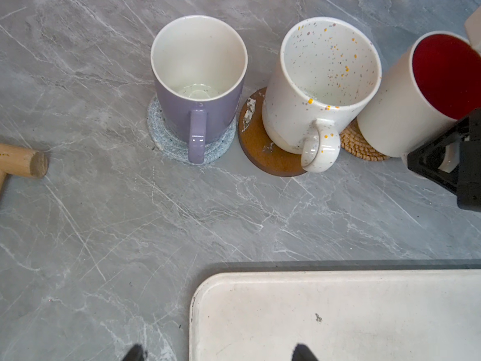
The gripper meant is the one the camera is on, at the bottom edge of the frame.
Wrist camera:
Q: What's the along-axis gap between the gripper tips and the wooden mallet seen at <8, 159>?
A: Estimated 8.0 inches.
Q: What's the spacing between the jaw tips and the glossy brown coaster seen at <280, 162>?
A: roughly 9.7 inches
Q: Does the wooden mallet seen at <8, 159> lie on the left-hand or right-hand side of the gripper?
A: Confirmed: left.
